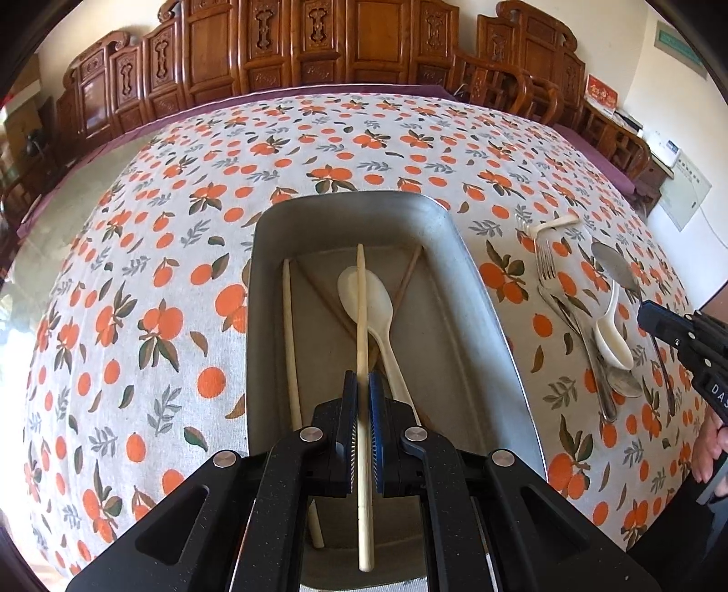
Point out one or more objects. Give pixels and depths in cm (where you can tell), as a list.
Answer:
- metal fork (546,269): 22.5 cm
- pale chopstick (362,319)
- grey metal box (482,292): 13.9 cm
- white plastic spoon (372,295): 17.9 cm
- orange-print tablecloth (137,273): 19.9 cm

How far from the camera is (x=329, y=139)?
32.6 cm

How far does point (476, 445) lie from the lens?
0.477 feet

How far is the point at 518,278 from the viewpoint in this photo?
216 millimetres

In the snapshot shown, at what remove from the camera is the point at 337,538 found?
4.52 inches

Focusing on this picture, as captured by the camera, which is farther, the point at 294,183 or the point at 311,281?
the point at 294,183

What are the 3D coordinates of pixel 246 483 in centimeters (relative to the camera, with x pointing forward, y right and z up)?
(6.3, -3.3, -4.9)

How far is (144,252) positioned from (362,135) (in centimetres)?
31.1

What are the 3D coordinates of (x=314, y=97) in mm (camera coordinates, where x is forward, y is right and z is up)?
(443, -101, 431)

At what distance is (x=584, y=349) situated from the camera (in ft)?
0.60

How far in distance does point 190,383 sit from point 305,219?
136 millimetres

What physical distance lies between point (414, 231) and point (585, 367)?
18.3 centimetres

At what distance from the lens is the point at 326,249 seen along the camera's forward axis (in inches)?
8.26

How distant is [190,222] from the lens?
23.4 cm

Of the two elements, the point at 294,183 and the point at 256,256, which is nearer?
the point at 256,256

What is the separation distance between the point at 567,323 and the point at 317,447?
22.7 cm

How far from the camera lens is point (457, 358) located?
17.4 cm

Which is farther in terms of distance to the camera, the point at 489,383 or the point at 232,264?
the point at 232,264
